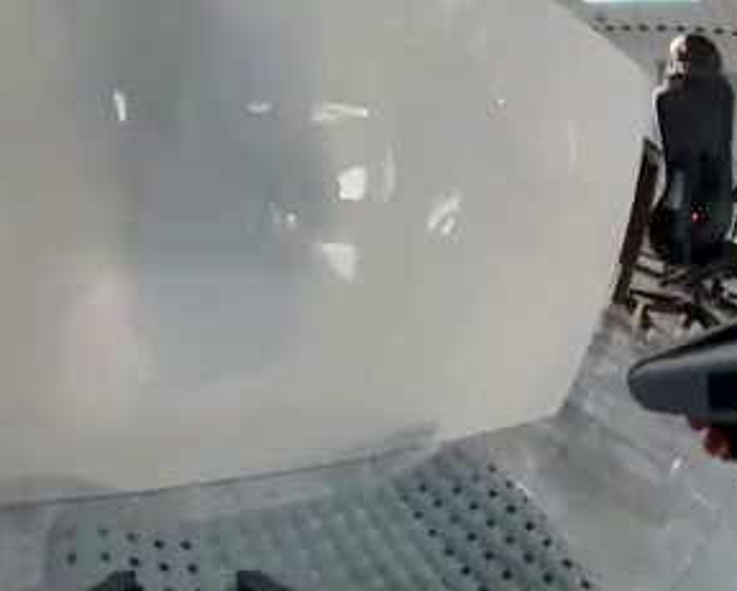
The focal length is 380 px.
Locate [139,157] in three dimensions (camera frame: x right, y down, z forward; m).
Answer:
(-0.156, -0.111, 0.251)

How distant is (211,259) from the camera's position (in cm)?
30.2

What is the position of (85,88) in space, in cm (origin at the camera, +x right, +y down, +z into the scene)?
(-17.8, -16.1, 21.7)

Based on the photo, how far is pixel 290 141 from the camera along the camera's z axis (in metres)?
0.32

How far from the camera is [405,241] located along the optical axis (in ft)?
1.35

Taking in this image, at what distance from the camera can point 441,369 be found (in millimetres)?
496

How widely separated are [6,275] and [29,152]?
3.78 inches

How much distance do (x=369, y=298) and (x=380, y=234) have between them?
0.206 ft

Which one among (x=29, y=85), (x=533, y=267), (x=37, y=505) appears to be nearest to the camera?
(x=29, y=85)

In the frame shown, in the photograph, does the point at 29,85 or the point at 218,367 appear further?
the point at 218,367

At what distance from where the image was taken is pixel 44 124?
20.5 centimetres

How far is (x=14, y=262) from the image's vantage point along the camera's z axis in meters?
0.21

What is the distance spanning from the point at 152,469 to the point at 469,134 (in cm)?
47.3

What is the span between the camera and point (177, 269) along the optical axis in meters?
0.29

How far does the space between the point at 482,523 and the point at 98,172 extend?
0.49m

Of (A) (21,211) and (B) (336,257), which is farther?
(B) (336,257)

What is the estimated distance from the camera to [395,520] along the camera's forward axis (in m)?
0.38
